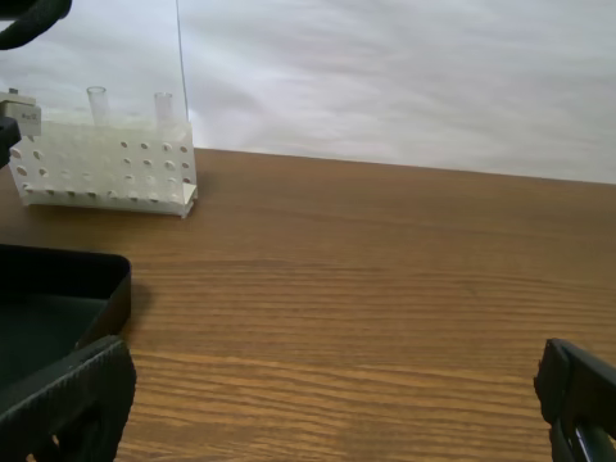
Which way should the test tube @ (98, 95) slide to get closer to the centre of the photo, left or right?
Answer: right
If we cropped this photo down to only its right half, would the test tube still be in it?
Answer: no
